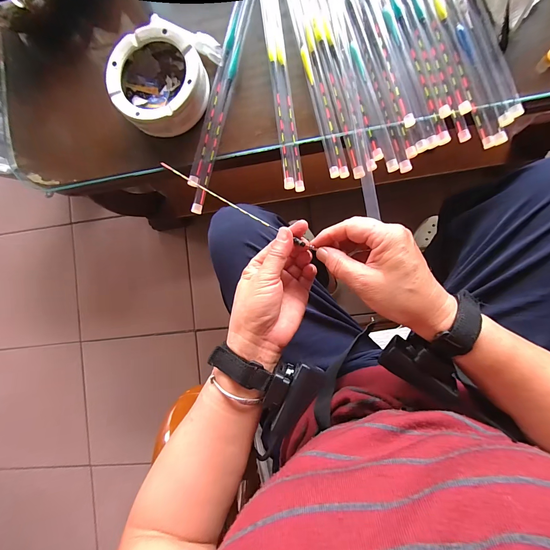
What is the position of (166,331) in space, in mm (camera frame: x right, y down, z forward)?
(-368, 191, 973)

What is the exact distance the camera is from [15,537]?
3.530 feet

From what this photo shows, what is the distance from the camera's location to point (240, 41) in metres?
0.44

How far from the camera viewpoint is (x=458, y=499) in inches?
6.28

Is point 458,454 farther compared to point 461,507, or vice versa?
point 458,454

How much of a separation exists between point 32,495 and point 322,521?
5.053 ft

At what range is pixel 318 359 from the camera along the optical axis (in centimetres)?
39.7

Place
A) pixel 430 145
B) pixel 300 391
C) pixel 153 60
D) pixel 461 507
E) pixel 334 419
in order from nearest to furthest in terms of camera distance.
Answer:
1. pixel 461 507
2. pixel 300 391
3. pixel 334 419
4. pixel 430 145
5. pixel 153 60

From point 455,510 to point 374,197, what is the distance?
13.31 inches

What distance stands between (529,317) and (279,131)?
415mm

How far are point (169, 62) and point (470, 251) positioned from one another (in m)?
0.55

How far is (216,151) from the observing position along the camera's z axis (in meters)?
0.45

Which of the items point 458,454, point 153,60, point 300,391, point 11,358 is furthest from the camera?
point 11,358

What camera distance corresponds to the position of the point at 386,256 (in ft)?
0.84

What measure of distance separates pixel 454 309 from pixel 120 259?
3.304 ft

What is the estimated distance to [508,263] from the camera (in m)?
0.37

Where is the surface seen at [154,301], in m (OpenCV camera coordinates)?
(-0.415, 0.092, 0.988)

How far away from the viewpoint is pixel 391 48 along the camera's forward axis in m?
0.41

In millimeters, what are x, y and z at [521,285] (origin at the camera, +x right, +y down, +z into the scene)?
(304, 13, 356)

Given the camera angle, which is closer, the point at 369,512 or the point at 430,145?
the point at 369,512

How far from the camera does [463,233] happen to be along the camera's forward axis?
0.46 m

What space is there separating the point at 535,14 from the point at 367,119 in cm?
25.8

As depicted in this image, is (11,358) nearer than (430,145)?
No
